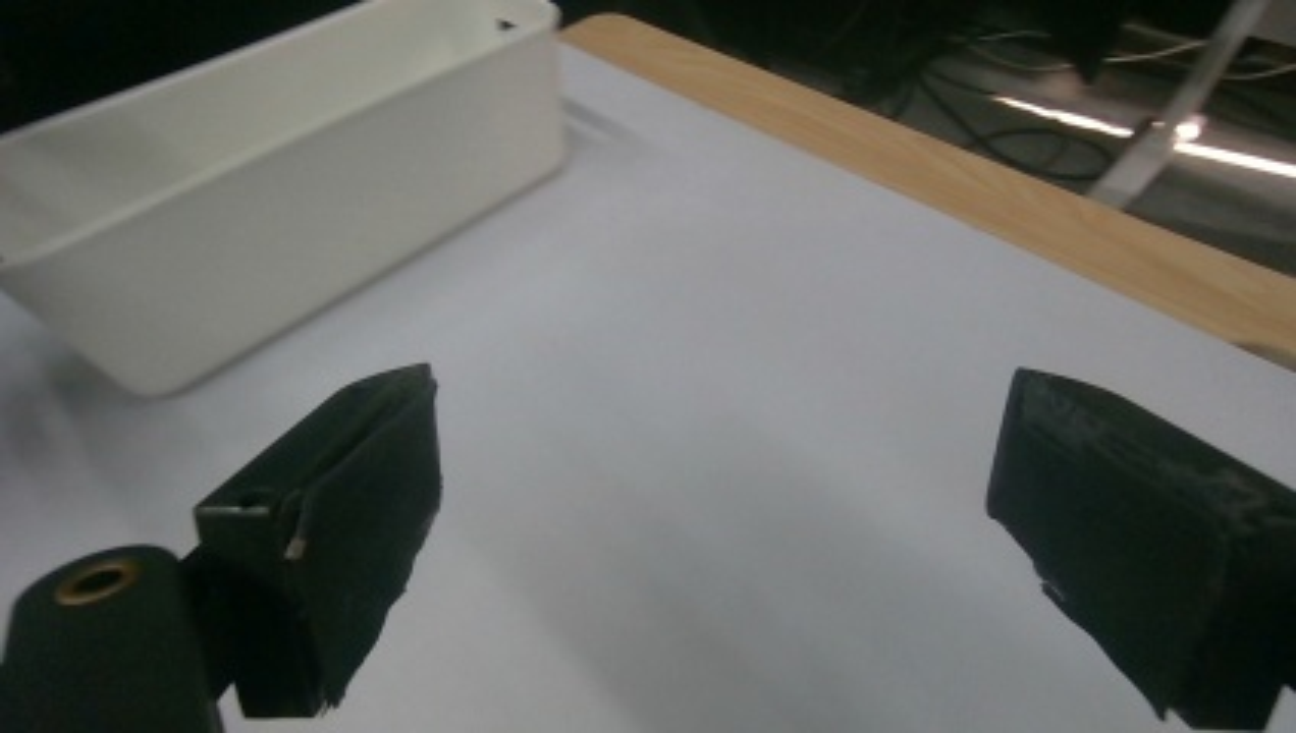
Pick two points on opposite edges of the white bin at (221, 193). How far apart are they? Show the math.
Physical size ≈ 13.1 cm
Edge pixels: (242, 51), (333, 297)
Size in the image = √((333 - 242)² + (297 - 51)²) = 262 px
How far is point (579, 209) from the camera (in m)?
0.394
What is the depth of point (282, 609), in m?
0.061
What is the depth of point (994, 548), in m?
0.254
